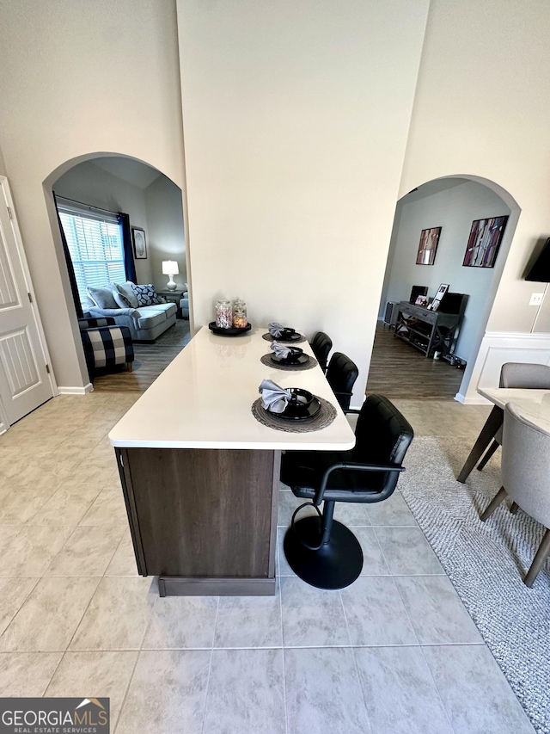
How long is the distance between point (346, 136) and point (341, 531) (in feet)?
9.12

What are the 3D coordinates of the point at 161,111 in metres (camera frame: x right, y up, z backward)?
(-0.90, 2.03, -2.33)

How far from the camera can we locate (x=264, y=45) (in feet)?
6.81

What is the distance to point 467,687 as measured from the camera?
3.51ft

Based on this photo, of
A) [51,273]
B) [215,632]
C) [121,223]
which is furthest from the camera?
[121,223]

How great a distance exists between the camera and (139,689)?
103cm

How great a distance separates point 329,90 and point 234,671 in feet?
11.1

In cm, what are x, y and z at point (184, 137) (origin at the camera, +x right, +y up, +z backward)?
(-70, 177, -226)

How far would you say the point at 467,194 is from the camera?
460 centimetres

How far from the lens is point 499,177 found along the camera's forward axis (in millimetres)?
2562

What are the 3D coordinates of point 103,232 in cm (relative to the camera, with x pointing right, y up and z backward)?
(-315, 246, -538)

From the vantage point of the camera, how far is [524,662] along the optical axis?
114 centimetres

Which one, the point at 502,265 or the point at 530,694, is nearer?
the point at 530,694

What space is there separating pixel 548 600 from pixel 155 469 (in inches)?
73.7

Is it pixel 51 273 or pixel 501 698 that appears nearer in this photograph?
pixel 501 698

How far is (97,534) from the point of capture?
5.25ft

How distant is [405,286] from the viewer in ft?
22.3

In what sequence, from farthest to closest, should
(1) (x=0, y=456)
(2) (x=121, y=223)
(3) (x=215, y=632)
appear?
1. (2) (x=121, y=223)
2. (1) (x=0, y=456)
3. (3) (x=215, y=632)

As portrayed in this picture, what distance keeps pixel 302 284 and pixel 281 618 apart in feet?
7.50

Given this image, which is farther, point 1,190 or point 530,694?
point 1,190

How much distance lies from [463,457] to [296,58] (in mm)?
3254

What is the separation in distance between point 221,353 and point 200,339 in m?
0.38

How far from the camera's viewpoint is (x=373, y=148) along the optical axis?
2275mm
